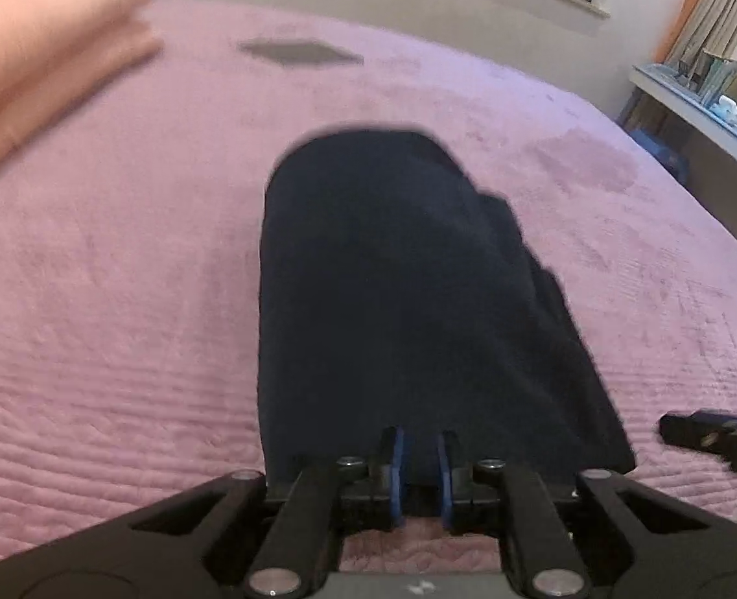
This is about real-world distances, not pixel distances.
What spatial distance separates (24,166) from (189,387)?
0.368 meters

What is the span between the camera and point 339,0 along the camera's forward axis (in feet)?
6.189

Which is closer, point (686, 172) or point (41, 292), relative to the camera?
point (41, 292)

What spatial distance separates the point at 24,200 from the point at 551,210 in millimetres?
658

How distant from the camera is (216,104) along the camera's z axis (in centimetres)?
63.9

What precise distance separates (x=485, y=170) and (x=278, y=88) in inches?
14.25

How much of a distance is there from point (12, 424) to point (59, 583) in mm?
257

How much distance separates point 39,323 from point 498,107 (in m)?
0.996

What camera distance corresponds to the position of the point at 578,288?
0.506 meters

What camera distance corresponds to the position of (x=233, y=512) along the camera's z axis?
3.13 inches

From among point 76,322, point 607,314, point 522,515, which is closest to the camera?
point 522,515

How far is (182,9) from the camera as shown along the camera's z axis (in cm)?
113.7

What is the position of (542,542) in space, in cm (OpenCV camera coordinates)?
(2.7, 3.8, 6.6)

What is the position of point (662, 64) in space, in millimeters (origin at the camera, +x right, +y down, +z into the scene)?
(1517, -1292, 2024)

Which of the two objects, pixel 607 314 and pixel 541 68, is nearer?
pixel 607 314

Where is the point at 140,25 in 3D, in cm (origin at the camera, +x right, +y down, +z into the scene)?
(-41.4, -48.3, 69.1)

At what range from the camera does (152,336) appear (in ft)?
1.047

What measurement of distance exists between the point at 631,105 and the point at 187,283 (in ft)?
8.539

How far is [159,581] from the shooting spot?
0.187ft

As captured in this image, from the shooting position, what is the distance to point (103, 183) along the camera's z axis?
1.436ft

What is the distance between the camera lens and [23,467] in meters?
0.219

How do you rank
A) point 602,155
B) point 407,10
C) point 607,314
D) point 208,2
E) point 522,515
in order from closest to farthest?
point 522,515
point 607,314
point 602,155
point 208,2
point 407,10

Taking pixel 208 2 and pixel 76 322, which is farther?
pixel 208 2
